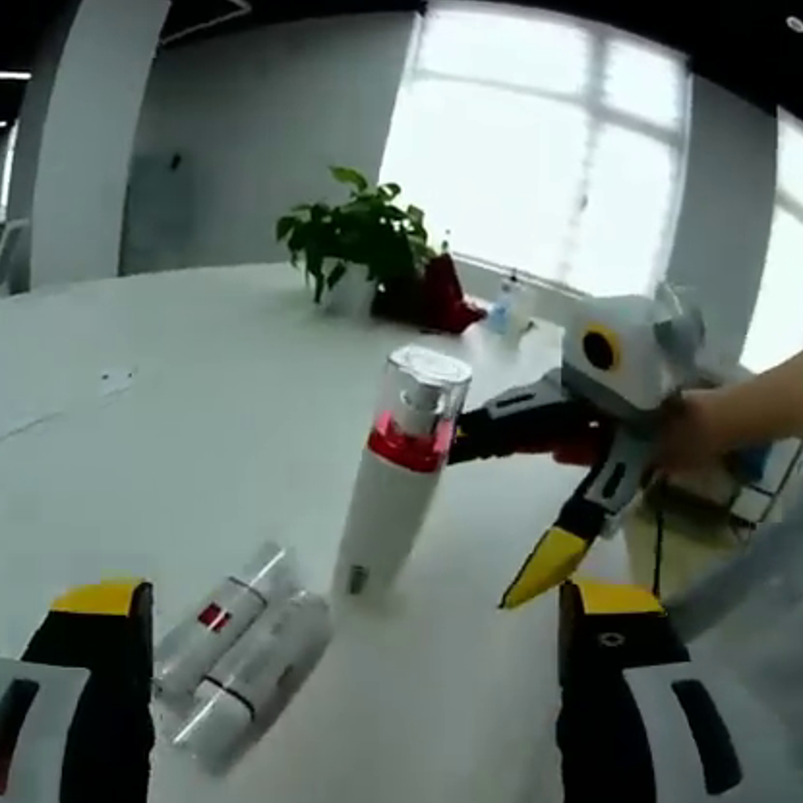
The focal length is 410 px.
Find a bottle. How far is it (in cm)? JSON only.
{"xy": [422, 380], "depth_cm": 18.3}
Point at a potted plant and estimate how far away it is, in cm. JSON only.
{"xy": [358, 244], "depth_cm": 85.9}
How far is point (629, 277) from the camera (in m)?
1.906
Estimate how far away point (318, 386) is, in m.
0.558
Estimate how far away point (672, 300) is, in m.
0.178
